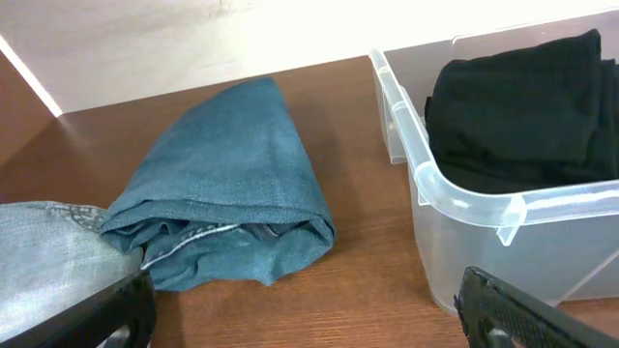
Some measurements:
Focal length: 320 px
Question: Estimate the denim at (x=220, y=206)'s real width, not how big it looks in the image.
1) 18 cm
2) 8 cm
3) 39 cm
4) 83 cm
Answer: 1

